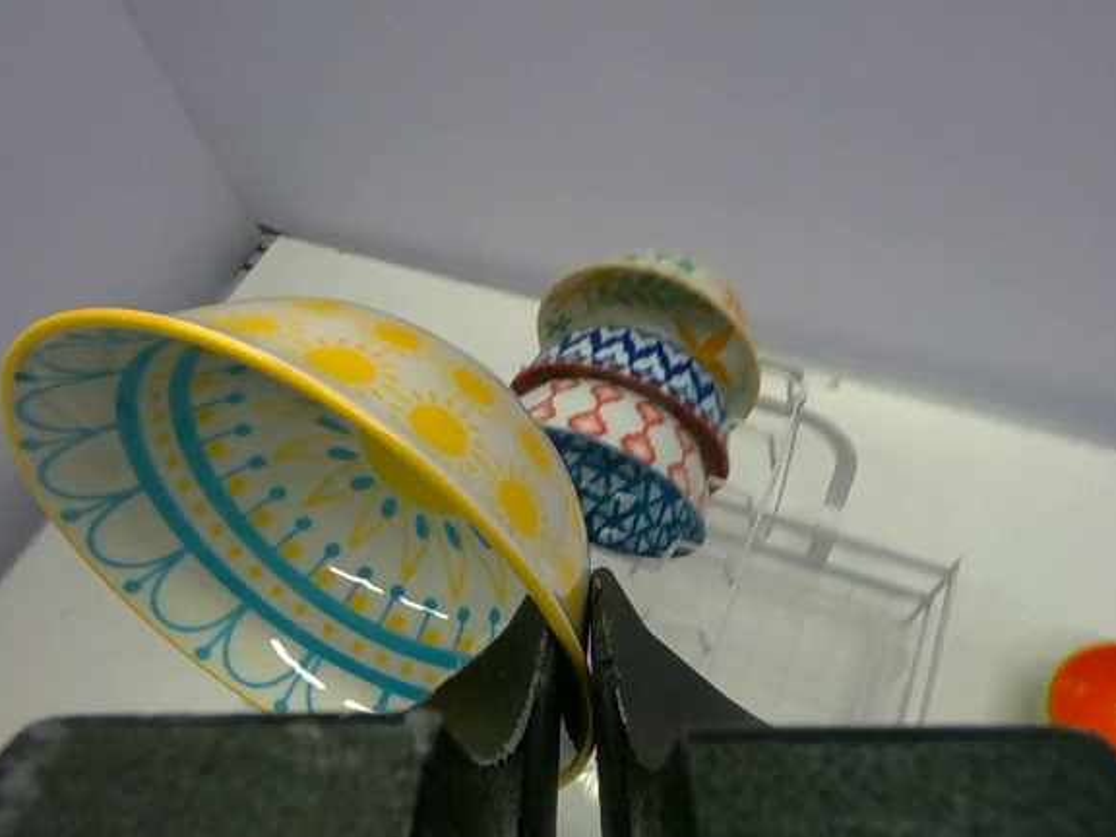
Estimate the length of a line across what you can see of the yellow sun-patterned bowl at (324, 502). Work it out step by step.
Physical size ≈ 10.8 cm
Edge pixels: (38, 499), (580, 512)
Apparent size = √((580 - 38)² + (512 - 499)²) = 542 px
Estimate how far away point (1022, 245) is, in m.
0.56
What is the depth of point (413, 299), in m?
0.82
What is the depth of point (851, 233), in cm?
61.3
